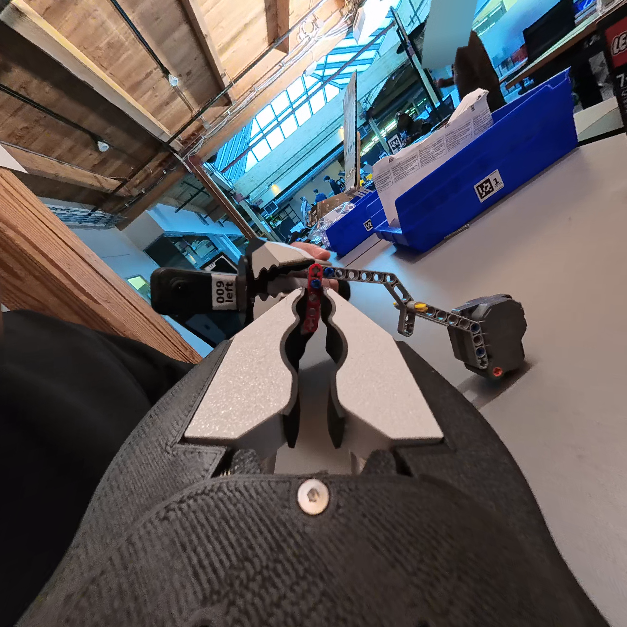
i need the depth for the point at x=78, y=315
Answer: 66.0 centimeters
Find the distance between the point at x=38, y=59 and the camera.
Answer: 239.1 centimeters
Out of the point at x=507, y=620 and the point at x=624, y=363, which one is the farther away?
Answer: The point at x=624, y=363
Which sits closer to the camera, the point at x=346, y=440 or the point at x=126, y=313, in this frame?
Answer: The point at x=346, y=440
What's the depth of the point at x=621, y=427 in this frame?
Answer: 12.3 centimeters
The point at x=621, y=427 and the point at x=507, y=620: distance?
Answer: 14.5 centimeters
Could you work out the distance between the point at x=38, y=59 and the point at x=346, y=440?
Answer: 414.4 centimeters
